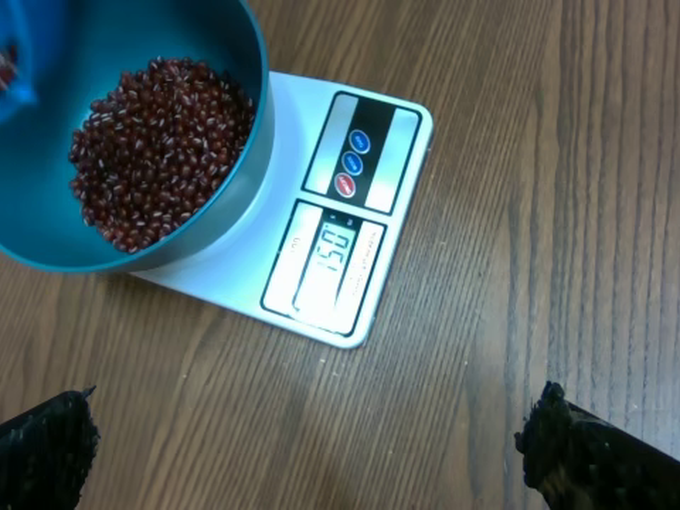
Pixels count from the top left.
Which would the camera see as farther away: the spot at pixel (72, 116) or the spot at pixel (34, 240)? Reply in plain English.
=> It's the spot at pixel (72, 116).
How far away from the viewer does the spot at pixel (561, 143) sit? Reply in plain English.
=> Depth: 276 millimetres.
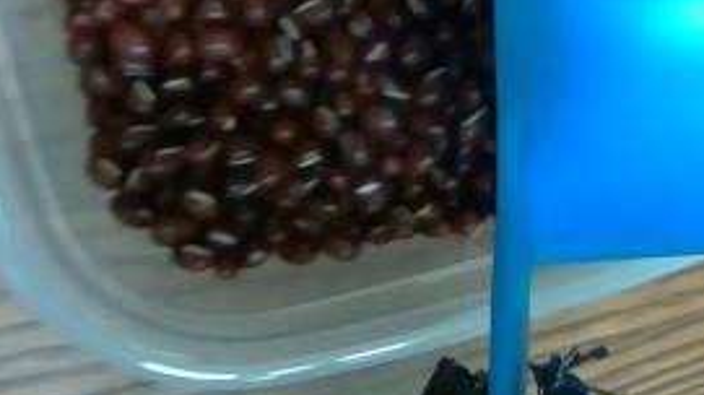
Which would the camera see as farther away: the spot at pixel (32, 232) or the spot at pixel (19, 393)? Reply in plain English.
=> It's the spot at pixel (19, 393).
How far away from the viewer does the spot at pixel (484, 146) sit? Reply in plain English.
=> Depth: 160 millimetres.
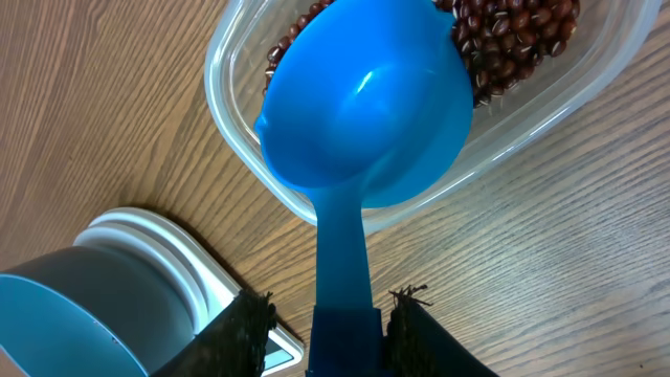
Which would the camera see as farther away: the spot at pixel (23, 348) or the spot at pixel (467, 271)? Reply in plain English.
=> It's the spot at pixel (23, 348).
How far away from the viewer does the spot at pixel (511, 315) sit? Reply in plain English.
=> Depth: 243 millimetres.
